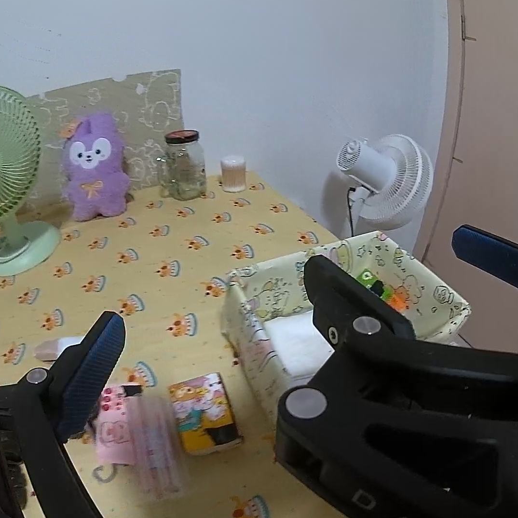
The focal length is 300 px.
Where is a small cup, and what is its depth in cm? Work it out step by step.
Position in the image: (234, 165)
Edges: (233, 155), (234, 192)
Apparent span = sqrt((234 - 233)^2 + (192 - 155)^2) = 37 px
Physical span: about 8.3 cm
Distance = focal length * physical span / apparent span = 300 * 8.3 / 37 = 67.3 cm
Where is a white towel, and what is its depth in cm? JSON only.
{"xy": [304, 350], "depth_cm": 26.9}
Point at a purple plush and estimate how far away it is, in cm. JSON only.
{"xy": [97, 185], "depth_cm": 54.5}
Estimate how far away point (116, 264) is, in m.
0.448
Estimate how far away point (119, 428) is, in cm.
21.6
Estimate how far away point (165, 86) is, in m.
0.603
